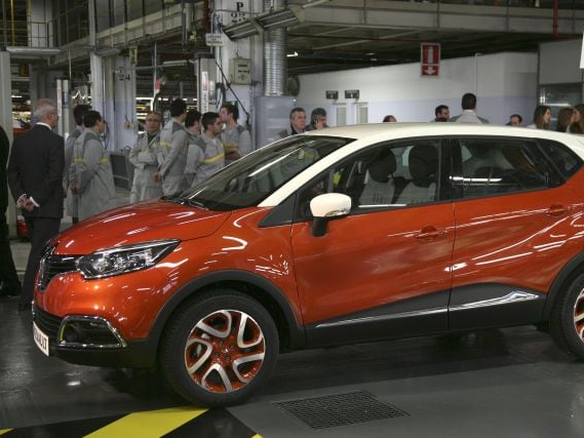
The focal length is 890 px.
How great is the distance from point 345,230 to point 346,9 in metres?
11.5

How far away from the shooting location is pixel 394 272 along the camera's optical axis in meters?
5.38

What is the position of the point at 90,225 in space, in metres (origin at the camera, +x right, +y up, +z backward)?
(-1.22, -0.04, -5.47)

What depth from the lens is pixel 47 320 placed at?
5163 mm

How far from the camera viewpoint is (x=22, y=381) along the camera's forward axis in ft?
19.1

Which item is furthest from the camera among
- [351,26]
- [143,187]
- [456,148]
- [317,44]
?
[317,44]

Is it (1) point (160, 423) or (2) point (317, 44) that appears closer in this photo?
(1) point (160, 423)

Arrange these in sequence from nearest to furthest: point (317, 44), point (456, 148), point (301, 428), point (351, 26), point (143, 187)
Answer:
point (301, 428), point (456, 148), point (143, 187), point (351, 26), point (317, 44)

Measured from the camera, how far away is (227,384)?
16.9 feet

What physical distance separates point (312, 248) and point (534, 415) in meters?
1.59

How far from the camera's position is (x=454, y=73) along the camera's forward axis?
19148mm

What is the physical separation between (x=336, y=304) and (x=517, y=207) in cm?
140

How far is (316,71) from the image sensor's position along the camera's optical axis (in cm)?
3259

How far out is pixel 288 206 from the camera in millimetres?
5244

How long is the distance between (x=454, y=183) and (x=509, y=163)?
0.48 metres

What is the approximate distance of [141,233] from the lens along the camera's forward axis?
5.05m

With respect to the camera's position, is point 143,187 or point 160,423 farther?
point 143,187

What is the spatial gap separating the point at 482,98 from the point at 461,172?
43.0 ft

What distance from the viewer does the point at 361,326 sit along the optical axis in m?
5.35

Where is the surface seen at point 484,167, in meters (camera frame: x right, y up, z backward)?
(1.26, 0.34, -5.79)

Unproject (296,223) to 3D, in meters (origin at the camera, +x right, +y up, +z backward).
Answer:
(0.02, -0.02, -5.23)

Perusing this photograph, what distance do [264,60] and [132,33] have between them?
426 inches
